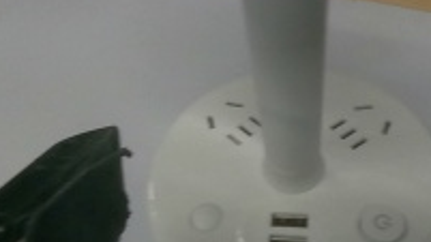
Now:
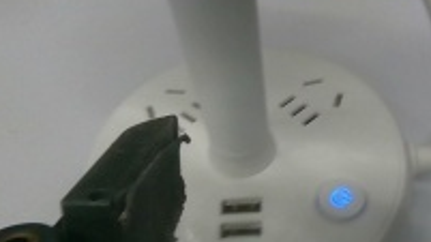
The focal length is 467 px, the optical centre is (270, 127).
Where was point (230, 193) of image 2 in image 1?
[280, 207]
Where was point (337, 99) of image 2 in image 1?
[385, 126]
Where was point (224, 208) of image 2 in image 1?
[273, 221]
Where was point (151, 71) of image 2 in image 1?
[208, 78]
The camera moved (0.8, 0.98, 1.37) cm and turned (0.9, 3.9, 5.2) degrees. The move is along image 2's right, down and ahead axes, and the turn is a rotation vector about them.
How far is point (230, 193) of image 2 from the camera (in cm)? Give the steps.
Match in image 1: (280, 207)
Lens distortion: small
Corrected for the turn = (280, 207) rotated by (-0.9, -3.9, -5.2) degrees = (256, 215)
Shift in x = 256 - 230 = 26 px
Pixels from centre = 256 - 270 = -14 px
Depth = (focal length * move right - pixels from centre * move ahead) / shift = (467 * 0.8 - (-14) * 1.37) / 26 = (373.6 - (-19.18)) / 26 = 392.78 / 26 = 15.1 cm
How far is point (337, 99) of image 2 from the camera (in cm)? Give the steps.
Match in image 1: (385, 126)
Lens distortion: small
Corrected for the turn = (385, 126) rotated by (-0.9, -3.9, -5.2) degrees = (352, 124)
Shift in y = 124 - 99 = 25 px
Pixels from centre = 124 - 127 = -3 px
Depth = (focal length * move down - pixels from centre * move ahead) / shift = (467 * 0.98 - (-3) * 1.37) / 25 = (457.66 - (-4.11)) / 25 = 461.77 / 25 = 18.5 cm
